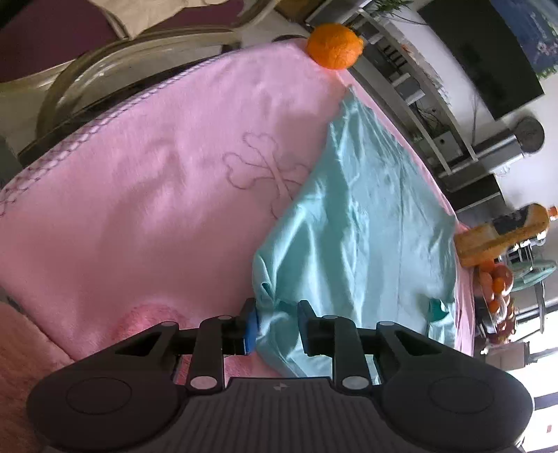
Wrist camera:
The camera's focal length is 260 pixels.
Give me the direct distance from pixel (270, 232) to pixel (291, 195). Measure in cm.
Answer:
4.6 cm
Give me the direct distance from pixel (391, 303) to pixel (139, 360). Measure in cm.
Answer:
25.2 cm
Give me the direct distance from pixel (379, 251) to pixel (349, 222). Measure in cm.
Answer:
7.6 cm
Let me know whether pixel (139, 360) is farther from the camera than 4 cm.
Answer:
Yes
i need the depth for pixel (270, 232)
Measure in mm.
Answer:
191 mm
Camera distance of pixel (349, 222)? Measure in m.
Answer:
0.220 m
